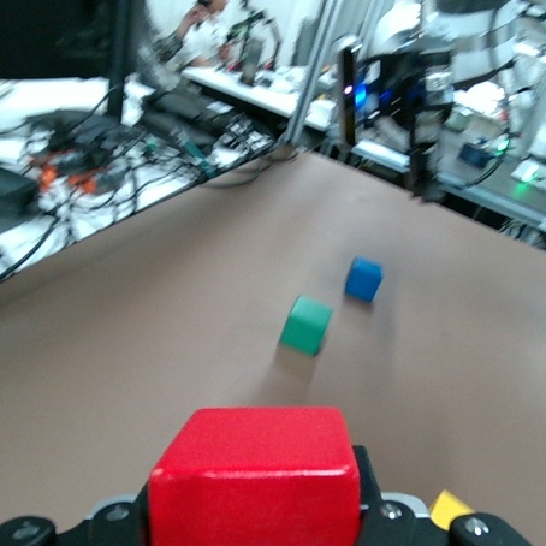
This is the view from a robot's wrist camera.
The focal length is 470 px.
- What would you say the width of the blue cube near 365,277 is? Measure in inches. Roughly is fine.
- Around 2 in
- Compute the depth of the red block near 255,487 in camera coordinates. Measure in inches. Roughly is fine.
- Around 4 in
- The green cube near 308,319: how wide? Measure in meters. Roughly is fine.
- Around 0.05 m
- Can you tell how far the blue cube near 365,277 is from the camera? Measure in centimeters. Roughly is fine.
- Around 76 cm
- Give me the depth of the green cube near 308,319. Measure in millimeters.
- Around 582 mm
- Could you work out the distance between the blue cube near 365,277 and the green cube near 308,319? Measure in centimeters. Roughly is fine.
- Around 21 cm
